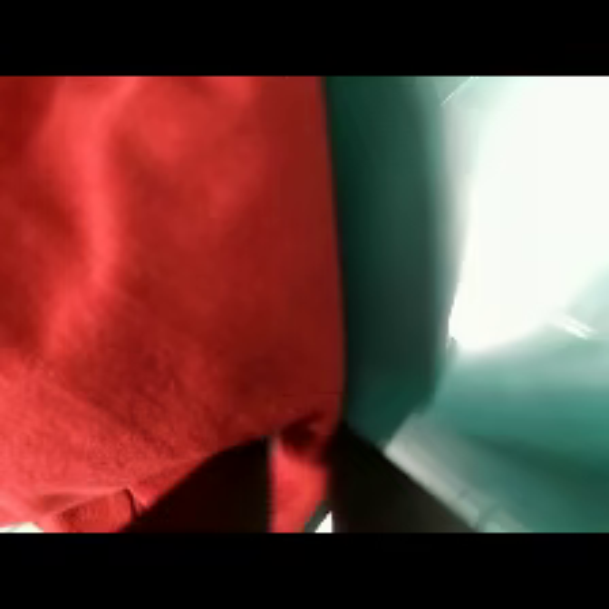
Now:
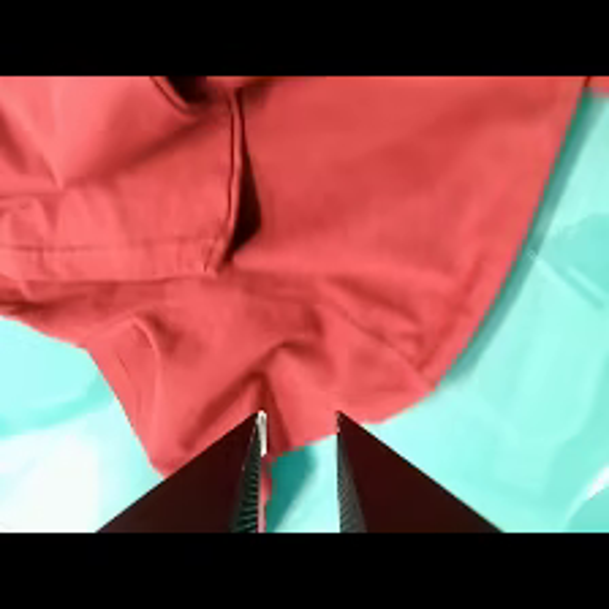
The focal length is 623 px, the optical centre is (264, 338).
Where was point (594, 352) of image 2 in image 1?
out of view
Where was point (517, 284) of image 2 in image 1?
out of view
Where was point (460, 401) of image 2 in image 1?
out of view
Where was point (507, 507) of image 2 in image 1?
out of view
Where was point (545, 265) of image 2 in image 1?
out of view
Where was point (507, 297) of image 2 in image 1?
out of view
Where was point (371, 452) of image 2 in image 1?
on the gripper
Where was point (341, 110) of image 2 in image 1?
out of view
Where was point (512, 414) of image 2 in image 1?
out of view
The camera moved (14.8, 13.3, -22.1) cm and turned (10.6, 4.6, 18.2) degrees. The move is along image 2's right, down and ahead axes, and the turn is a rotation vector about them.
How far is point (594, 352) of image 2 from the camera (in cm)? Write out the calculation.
In image 1: out of view, so can't triangulate
Depth ~ 23.3 cm
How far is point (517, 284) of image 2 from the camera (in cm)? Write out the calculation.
In image 1: out of view, so can't triangulate
Depth ~ 24.1 cm
